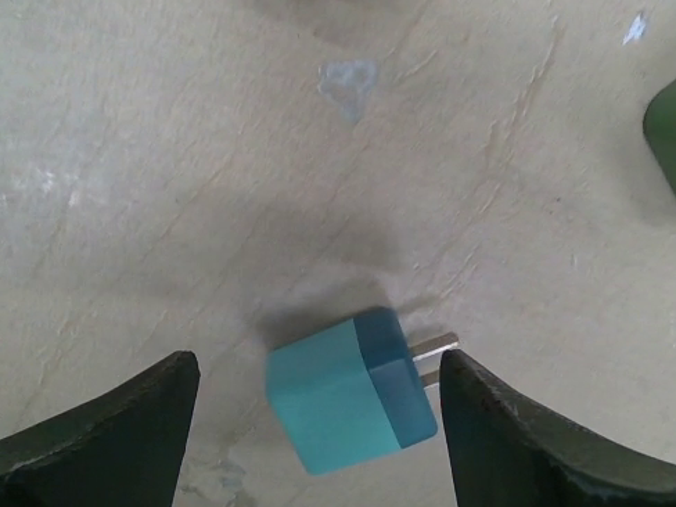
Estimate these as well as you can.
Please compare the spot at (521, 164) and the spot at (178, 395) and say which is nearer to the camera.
The spot at (178, 395).
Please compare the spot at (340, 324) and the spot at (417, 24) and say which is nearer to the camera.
The spot at (417, 24).
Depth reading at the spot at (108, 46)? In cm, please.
14.2 cm.
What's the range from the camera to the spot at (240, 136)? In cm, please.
15.4 cm.
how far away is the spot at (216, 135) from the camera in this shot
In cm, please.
15.3 cm.
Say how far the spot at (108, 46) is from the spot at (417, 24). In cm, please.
8.2 cm.
